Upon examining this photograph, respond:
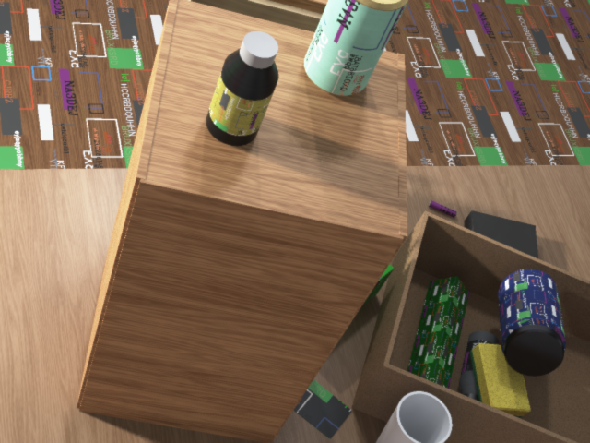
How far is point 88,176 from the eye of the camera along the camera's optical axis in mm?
1416

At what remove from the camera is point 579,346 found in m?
1.485

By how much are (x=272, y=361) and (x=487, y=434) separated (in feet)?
1.136

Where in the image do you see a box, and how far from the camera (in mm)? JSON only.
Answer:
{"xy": [439, 330], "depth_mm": 1365}

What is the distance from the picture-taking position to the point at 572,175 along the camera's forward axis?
169.3cm

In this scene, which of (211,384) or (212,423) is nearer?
(211,384)

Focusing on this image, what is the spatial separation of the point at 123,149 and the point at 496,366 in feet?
4.421

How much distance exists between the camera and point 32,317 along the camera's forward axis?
1.270m

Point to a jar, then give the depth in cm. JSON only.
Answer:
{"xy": [531, 323], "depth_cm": 128.9}

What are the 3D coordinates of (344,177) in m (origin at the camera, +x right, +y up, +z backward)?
(0.045, 0.040, -0.923)

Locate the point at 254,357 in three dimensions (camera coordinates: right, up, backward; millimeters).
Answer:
(-43, -146, -1088)

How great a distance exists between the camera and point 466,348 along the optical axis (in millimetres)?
1426

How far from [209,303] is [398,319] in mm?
348

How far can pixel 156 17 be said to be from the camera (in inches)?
107.46

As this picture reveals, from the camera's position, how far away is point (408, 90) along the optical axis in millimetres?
2843

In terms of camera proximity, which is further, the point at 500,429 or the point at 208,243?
the point at 500,429

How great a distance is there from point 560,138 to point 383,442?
1.848 m

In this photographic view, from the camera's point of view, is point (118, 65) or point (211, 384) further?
point (118, 65)

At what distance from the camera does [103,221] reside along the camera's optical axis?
1.381 meters
